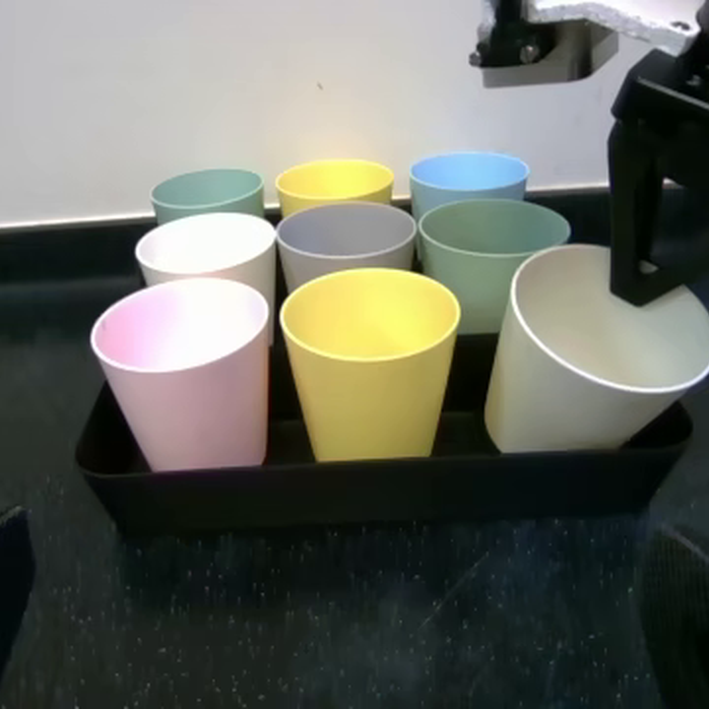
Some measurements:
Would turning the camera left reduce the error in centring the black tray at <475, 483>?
No.
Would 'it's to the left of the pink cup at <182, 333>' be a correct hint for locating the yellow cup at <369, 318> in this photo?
No.
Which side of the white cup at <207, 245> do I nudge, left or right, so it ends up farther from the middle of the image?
Right.
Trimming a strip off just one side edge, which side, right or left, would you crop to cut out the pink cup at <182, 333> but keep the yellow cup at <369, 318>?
Left.
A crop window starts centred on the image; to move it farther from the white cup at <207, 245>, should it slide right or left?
Right.
